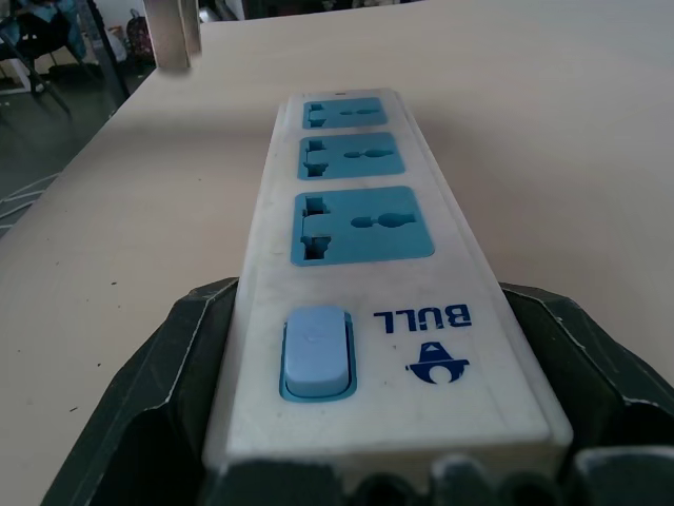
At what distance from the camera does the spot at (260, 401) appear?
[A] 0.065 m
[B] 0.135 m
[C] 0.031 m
A
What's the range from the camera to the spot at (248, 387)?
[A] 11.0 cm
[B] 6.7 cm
B
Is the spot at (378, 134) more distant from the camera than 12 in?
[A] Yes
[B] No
B
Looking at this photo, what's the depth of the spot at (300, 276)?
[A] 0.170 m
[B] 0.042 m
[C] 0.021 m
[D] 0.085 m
D
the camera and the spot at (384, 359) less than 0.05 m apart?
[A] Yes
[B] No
B
